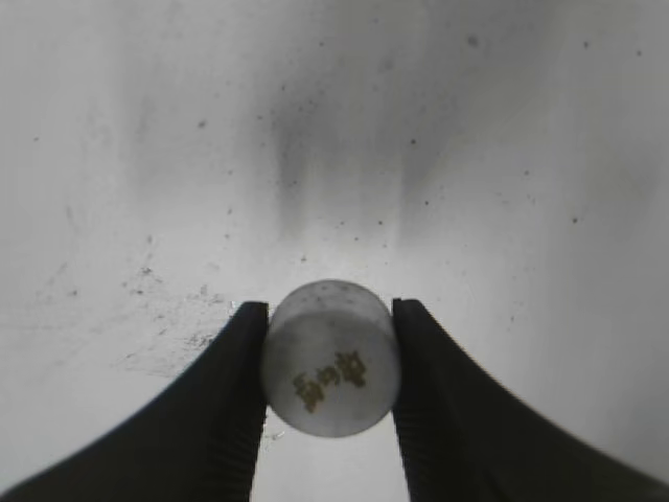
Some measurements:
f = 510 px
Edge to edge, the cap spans 28 mm.
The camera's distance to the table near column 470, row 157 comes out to 139 mm.
